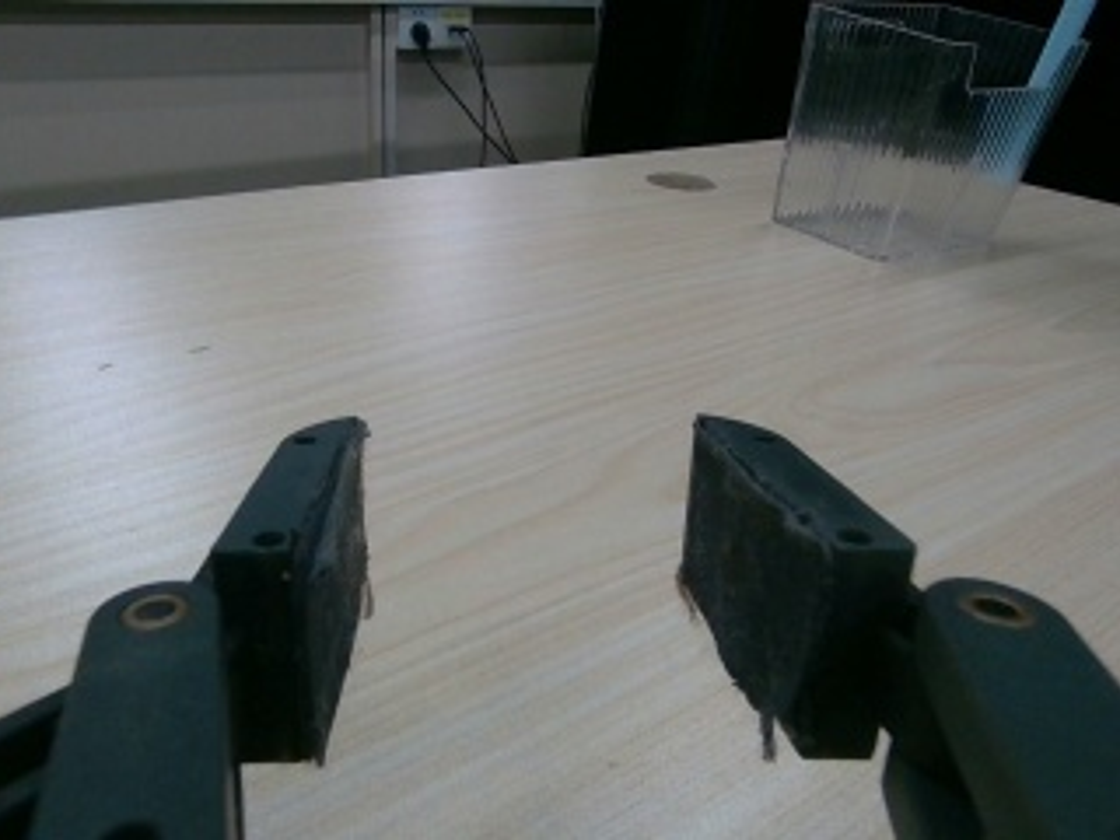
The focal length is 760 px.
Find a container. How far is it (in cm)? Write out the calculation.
Position in the image: (915, 148)
Edge pixels: (796, 96), (1037, 140)
Size in the image = sqrt((1037 - 796)^2 + (140 - 96)^2) = 245 px
Real size: about 12.2 cm
Depth = focal length * real size / size in the image = 760 * 12.2 / 245 = 37.8 cm
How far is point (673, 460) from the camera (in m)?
0.23
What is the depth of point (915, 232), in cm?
39.4
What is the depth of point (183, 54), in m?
1.44
